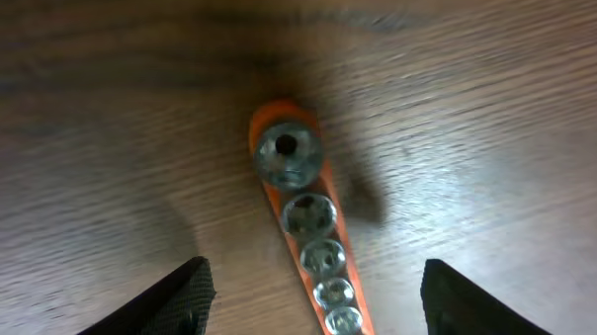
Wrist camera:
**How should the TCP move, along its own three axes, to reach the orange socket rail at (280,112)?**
left by 0.8 cm; up by 4.8 cm; forward by 0.6 cm

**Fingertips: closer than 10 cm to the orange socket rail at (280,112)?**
yes

